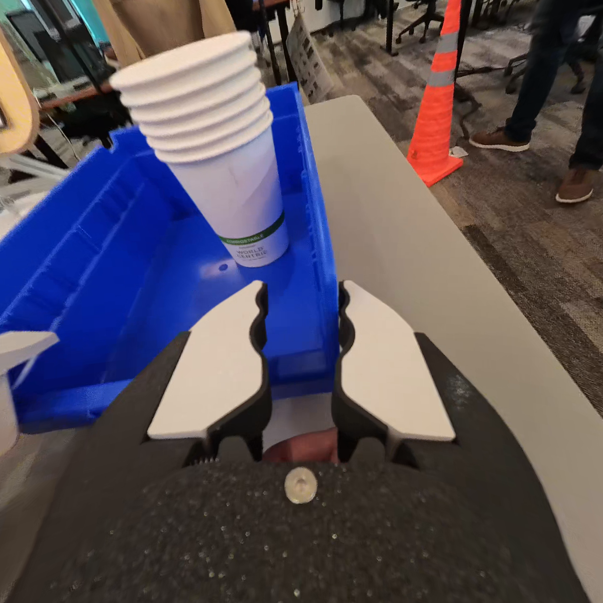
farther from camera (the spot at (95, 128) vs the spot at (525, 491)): The spot at (95, 128)
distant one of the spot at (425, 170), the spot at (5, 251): The spot at (425, 170)
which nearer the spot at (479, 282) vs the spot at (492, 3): The spot at (479, 282)
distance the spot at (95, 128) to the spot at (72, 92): 0.44 m
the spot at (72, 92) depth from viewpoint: 1.78 m
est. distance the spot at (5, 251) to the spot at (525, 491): 0.29 m
